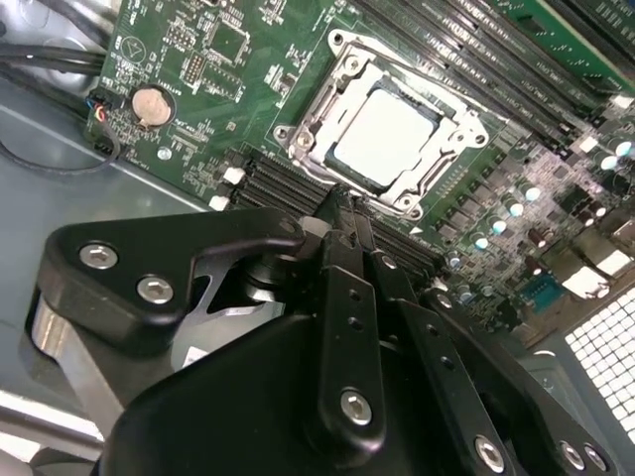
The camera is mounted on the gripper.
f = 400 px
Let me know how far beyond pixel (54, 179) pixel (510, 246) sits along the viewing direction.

Behind pixel (54, 179), at a greater camera distance, sits pixel (510, 246), by 6.2 cm.

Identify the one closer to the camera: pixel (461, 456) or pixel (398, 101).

Comparing how far pixel (461, 456) and pixel (398, 101) are from the camera, the nearer is pixel (461, 456).

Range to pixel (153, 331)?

The z-distance from the camera to pixel (153, 331) is 6.6 cm.

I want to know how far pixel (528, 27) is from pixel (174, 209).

The distance of pixel (528, 27) from pixel (174, 209) is about 20.1 cm.

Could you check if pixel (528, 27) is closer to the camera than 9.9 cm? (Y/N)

N

